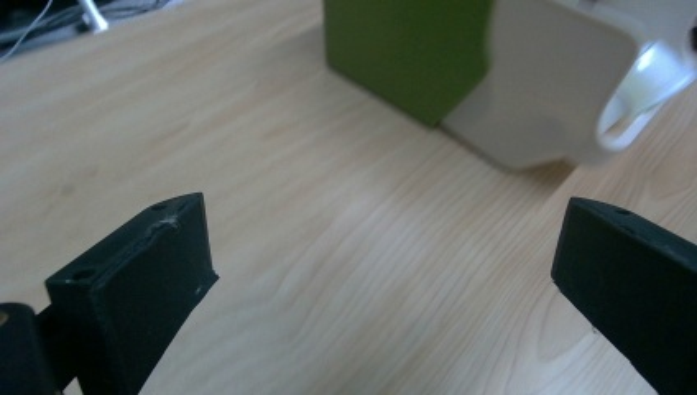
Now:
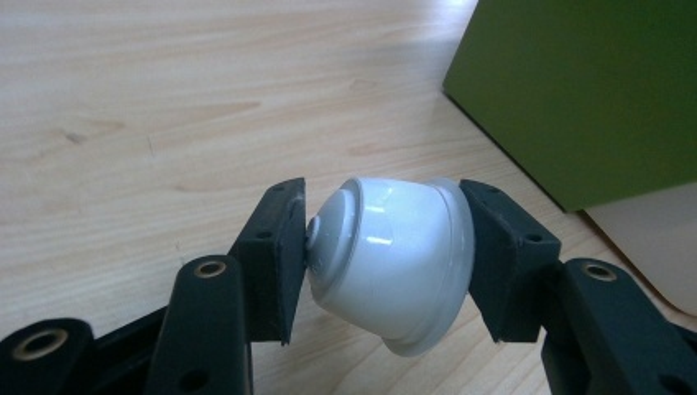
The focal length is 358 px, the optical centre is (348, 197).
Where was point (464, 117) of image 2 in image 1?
[348, 81]
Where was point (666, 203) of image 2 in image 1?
[475, 100]
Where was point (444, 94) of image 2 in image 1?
[330, 68]
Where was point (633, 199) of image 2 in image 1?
[460, 105]
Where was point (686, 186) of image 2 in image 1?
[478, 86]
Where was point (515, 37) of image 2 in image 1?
[353, 14]
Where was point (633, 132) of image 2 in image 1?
[440, 60]
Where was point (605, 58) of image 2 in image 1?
[406, 15]
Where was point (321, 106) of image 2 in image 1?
[236, 109]
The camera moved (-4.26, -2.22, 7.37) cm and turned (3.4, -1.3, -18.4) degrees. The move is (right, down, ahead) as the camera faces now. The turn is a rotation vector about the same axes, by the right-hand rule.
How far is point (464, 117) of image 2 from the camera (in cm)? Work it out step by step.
In image 1: (348, 81)
Lens distortion: small
With the camera's turn undone = (348, 81) rotated by (-3.4, 1.3, 18.4) degrees = (389, 111)
Disparity in x = 389 − 464 = -75 px
Pixels from centre = 389 − 348 = 41 px
Depth = (focal length × move right − pixels from centre × move ahead) / disparity = (358 × (-4.26) − 41 × 7.37) / (-75) = (-1525.08 − 302.17) / (-75) = -1827.25 / (-75) = 24.4 cm
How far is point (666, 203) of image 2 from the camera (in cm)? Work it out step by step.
In image 1: (475, 100)
Lens distortion: small
With the camera's turn undone = (475, 100) rotated by (-3.4, 1.3, 18.4) degrees = (503, 167)
Disparity in x = 503 − 666 = -163 px
Pixels from centre = 503 − 348 = 155 px
Depth = (focal length × move right − pixels from centre × move ahead) / disparity = (358 × (-4.26) − 155 × 7.37) / (-163) = (-1525.08 − 1142.35) / (-163) = -2667.43 / (-163) = 16.4 cm
